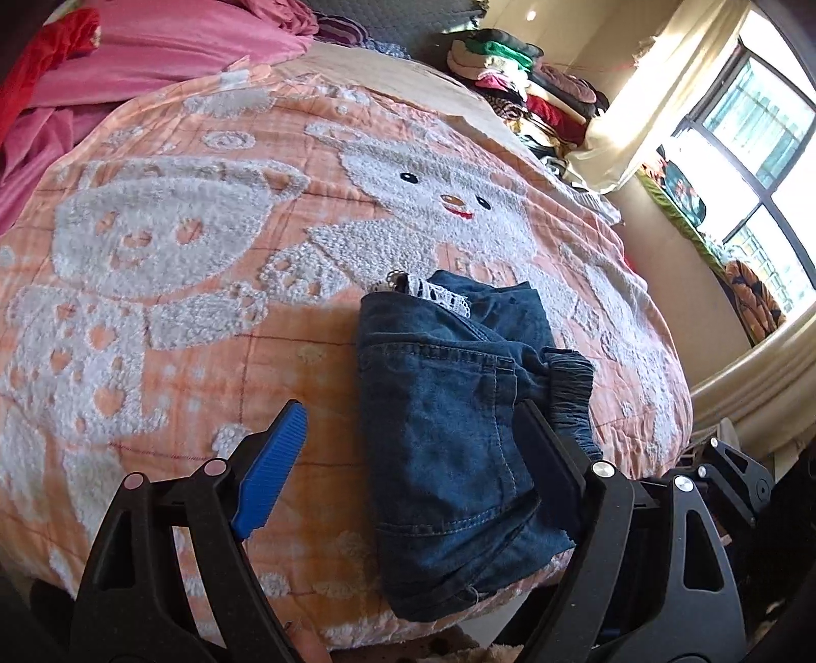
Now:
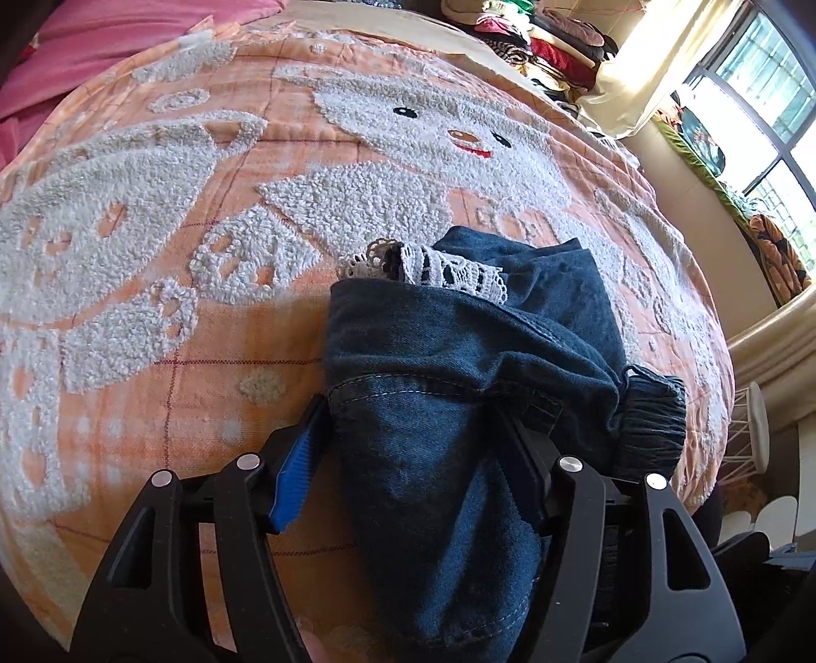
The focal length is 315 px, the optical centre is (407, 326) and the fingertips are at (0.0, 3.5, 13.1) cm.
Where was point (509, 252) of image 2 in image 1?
[475, 289]
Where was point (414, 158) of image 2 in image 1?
[414, 218]
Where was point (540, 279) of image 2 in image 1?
[494, 307]
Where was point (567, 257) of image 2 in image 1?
[516, 294]
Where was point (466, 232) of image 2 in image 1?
[447, 274]
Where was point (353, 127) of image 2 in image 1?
[371, 190]
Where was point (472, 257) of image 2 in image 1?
[448, 289]
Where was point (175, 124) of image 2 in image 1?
[238, 166]
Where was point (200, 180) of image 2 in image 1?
[262, 216]
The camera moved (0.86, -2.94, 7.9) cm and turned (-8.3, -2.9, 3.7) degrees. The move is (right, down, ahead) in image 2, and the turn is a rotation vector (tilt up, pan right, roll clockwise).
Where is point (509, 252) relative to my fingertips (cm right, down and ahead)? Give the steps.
Match in image 1: (475, 289)
Lens distortion: too large to triangulate
Depth by eye ~ 16.8 cm
Right of the camera ~ 5.8 cm
Down from the camera ~ -4.2 cm
From the fingertips = (right, down, depth) - fingertips = (5.8, -4.2, 16.8) - (0.0, 3.5, 13.1) = (5.8, -7.7, 3.7) cm
Between the fingers? no
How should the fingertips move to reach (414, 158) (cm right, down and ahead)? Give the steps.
Match in image 1: (414, 218)
Lens distortion: too large to triangulate
Depth by eye ~ 21.1 cm
Right of the camera ~ 0.6 cm
Down from the camera ~ -12.5 cm
From the fingertips = (right, down, depth) - fingertips = (0.6, -12.5, 21.1) - (0.0, 3.5, 13.1) = (0.6, -16.0, 8.0) cm
Between the fingers? no
